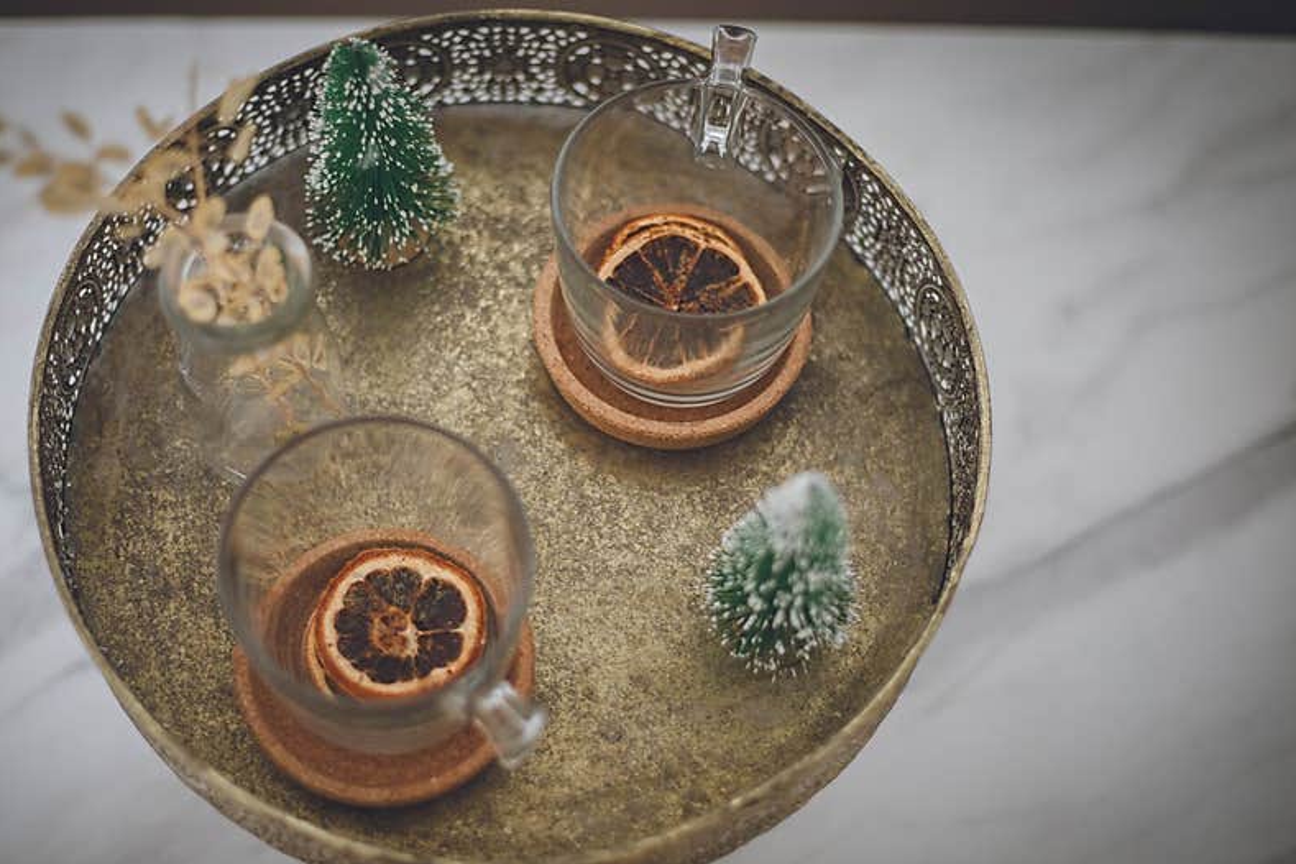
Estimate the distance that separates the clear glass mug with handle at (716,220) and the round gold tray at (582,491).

11.4 cm

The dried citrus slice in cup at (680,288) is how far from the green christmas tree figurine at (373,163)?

12.0 cm

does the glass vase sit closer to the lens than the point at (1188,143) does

yes

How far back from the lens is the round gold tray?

64.3 cm

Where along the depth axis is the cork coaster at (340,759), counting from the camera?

59.5 cm

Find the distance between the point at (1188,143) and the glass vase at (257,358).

49.2 cm

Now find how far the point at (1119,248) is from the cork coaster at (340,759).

47.5 cm

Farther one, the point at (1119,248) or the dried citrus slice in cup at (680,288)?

the point at (1119,248)

